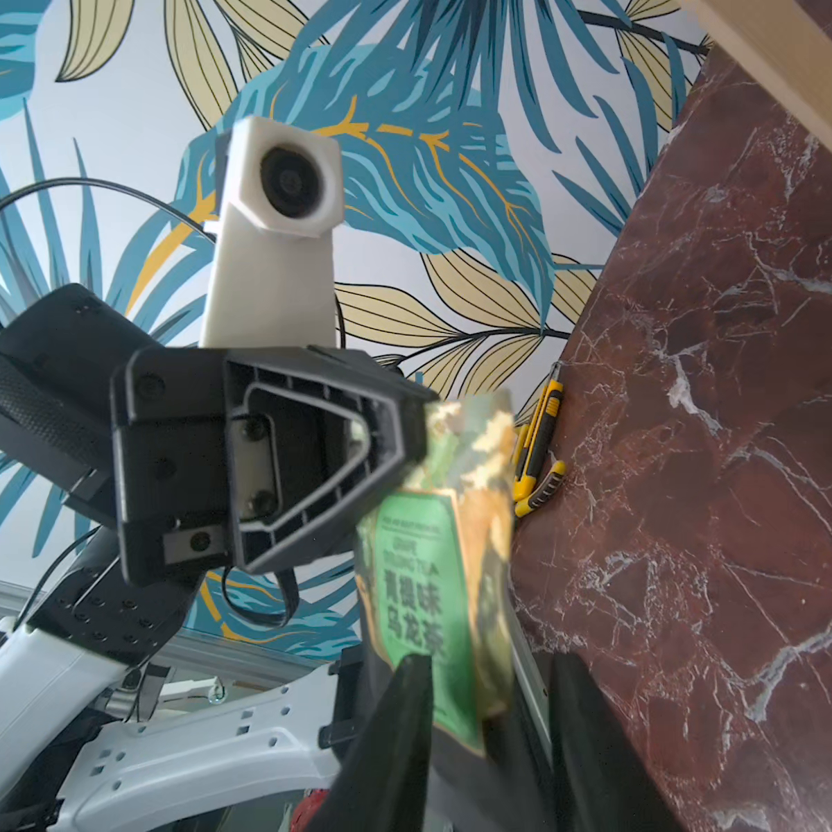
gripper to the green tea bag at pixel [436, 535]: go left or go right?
Should be left.
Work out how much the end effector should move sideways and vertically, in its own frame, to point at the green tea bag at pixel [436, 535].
The gripper should go 0.5 inches to the left and 0.8 inches up.
